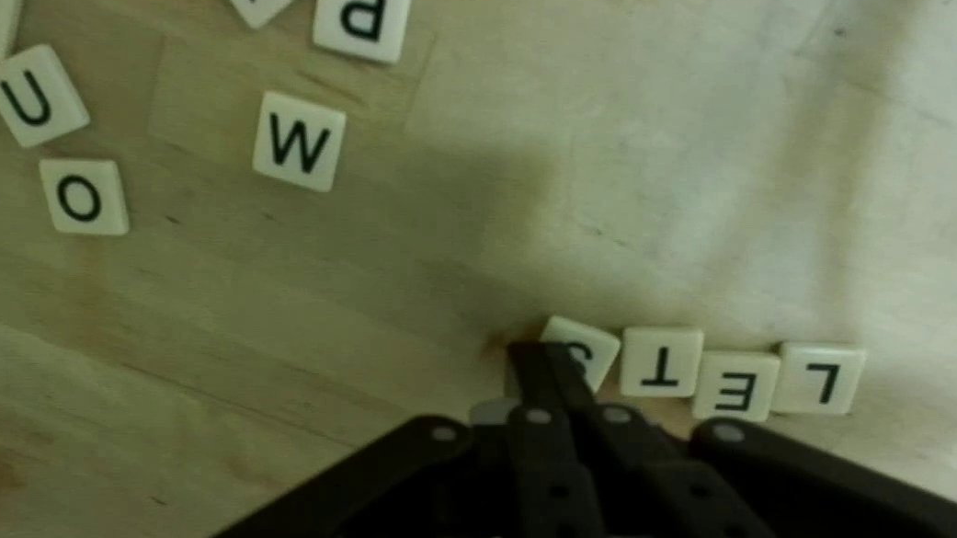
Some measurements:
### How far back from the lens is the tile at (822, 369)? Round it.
That's 17 centimeters.

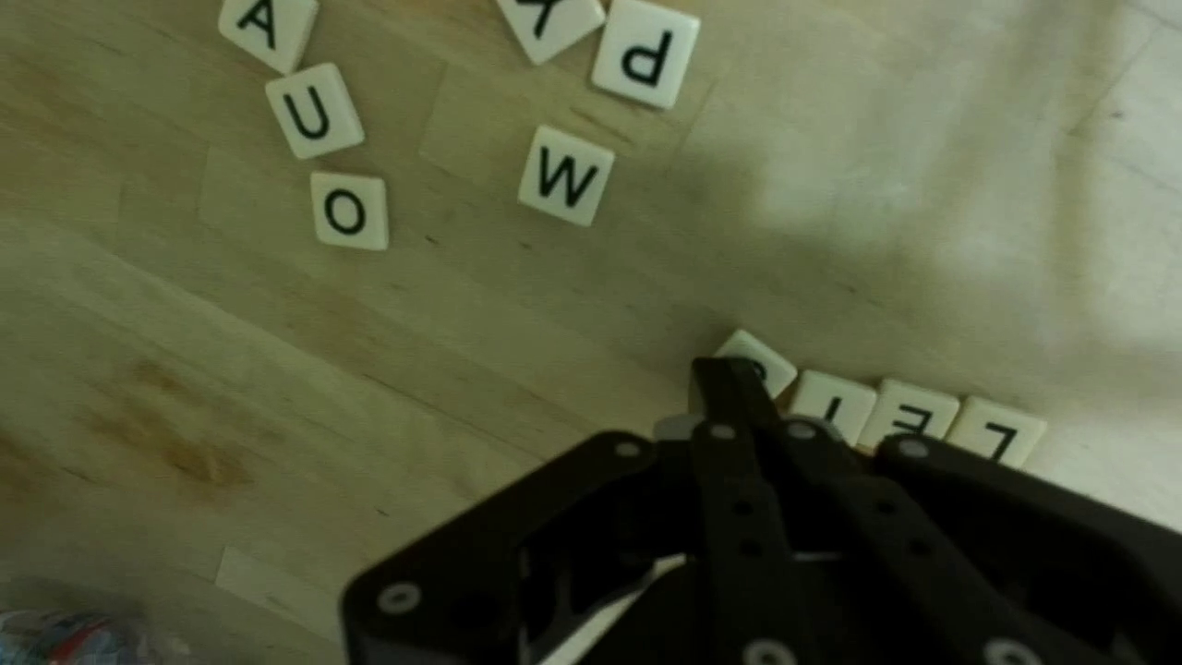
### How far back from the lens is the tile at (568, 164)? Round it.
That's 15 centimeters.

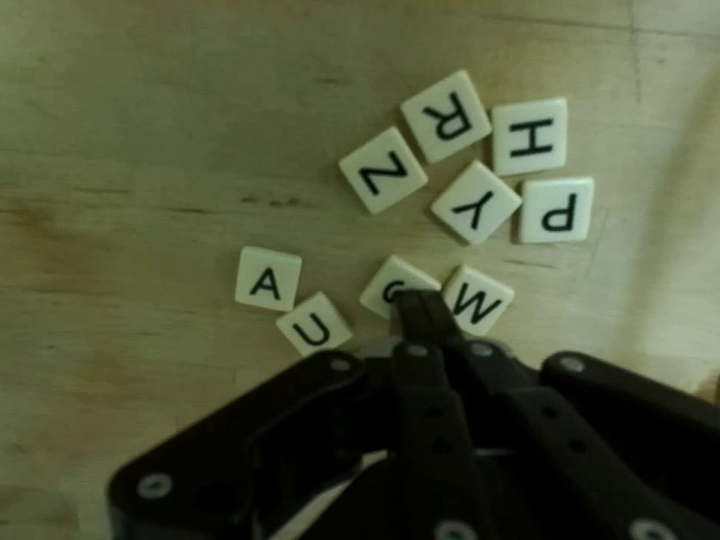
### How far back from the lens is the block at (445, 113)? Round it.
That's 14 centimeters.

